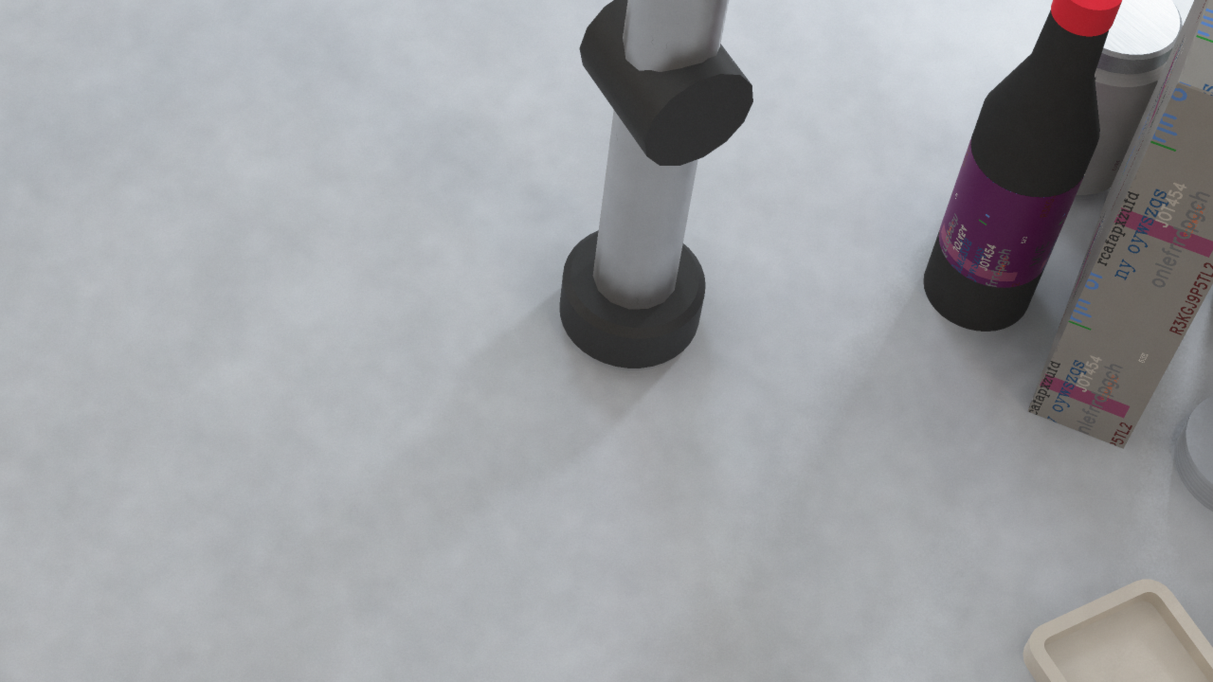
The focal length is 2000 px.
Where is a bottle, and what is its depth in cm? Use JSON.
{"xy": [1021, 173], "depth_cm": 99.0}
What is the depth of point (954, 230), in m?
1.05
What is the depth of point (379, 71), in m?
1.17
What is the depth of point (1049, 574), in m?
1.01
